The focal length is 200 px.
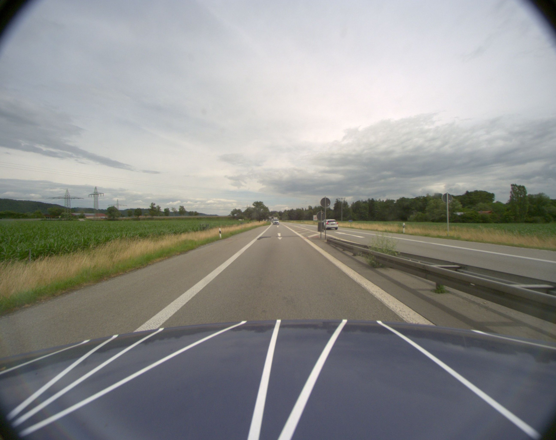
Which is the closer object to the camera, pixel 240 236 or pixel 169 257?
pixel 169 257

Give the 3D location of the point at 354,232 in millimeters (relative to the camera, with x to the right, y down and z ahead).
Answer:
(8557, 1159, 22094)

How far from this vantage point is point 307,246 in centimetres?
1179

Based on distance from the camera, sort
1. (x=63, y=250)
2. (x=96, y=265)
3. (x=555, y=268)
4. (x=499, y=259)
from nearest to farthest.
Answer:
(x=555, y=268) → (x=499, y=259) → (x=96, y=265) → (x=63, y=250)

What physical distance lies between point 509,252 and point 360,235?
994 cm

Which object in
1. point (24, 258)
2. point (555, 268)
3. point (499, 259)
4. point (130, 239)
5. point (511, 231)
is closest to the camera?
point (555, 268)

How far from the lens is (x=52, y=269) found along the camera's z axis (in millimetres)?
8395

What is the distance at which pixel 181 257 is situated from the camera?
9434 mm

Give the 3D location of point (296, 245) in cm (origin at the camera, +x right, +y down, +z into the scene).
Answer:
(112, 148, 1230)

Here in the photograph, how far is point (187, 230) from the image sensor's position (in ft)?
93.8

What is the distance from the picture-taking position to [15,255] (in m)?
11.3

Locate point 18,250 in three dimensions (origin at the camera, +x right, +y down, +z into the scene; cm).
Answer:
(-1524, 165, 1142)

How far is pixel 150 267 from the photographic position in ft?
24.5

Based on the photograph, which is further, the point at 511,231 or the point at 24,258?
the point at 511,231

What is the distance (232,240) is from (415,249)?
42.4 ft

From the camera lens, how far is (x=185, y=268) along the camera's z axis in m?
7.18

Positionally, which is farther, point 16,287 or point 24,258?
point 24,258

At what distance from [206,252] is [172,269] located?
383cm

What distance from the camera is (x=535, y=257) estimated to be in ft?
25.0

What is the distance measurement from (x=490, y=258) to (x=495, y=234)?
77.6 ft

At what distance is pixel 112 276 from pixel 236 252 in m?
5.22

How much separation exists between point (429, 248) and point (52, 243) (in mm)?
23417

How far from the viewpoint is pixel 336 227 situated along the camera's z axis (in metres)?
23.8
